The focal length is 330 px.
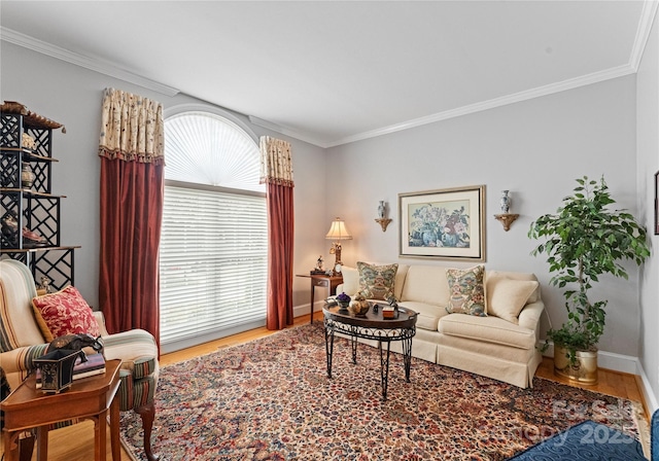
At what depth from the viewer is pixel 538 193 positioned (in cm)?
361

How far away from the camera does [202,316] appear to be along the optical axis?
13.1 ft

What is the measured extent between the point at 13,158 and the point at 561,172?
484 centimetres

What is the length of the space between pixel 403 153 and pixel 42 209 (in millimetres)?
4090

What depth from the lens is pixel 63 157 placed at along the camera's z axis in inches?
114

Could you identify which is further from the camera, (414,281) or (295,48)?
(414,281)

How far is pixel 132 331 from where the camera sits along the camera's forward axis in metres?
2.50

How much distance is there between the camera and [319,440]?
2.08 m

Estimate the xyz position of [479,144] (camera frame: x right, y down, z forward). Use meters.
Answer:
(1.84, -1.05, 4.04)

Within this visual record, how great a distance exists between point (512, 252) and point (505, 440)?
2236mm

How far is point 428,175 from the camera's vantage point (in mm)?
4473

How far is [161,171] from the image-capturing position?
346cm

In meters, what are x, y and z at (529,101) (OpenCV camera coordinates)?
(2.23, -1.44, 3.67)

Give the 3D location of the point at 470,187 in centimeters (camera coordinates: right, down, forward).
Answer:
(174, -53, 407)

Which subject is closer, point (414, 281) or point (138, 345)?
point (138, 345)

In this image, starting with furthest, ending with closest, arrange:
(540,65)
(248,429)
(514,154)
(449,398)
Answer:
1. (514,154)
2. (540,65)
3. (449,398)
4. (248,429)

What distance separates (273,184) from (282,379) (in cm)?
260

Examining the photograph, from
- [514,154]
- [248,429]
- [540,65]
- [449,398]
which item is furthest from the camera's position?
[514,154]

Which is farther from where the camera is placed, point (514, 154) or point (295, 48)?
point (514, 154)

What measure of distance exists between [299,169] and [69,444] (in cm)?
404

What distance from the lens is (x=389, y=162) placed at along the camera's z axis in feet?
16.0

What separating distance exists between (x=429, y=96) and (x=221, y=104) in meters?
2.49

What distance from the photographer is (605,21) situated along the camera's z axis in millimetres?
2436
